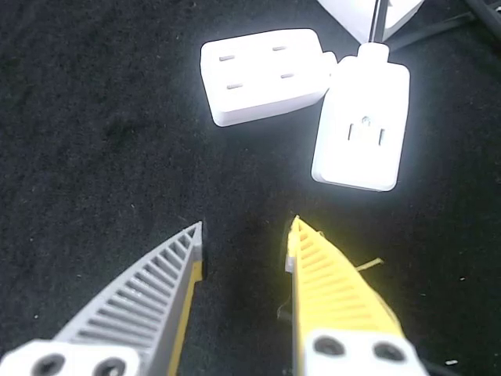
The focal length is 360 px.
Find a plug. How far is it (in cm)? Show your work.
Pixel: (264, 74)
Edges: (204, 86), (335, 59)
Apparent size = √((335 − 204)² + (86 − 59)²) = 134 px
Physical size ≈ 5.2 cm
Depth = focal length × physical size ÷ apparent size = 360 × 5.2 ÷ 134 = 14.0 cm
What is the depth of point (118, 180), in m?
0.15
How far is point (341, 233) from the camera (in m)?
0.15
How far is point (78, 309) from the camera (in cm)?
14.2
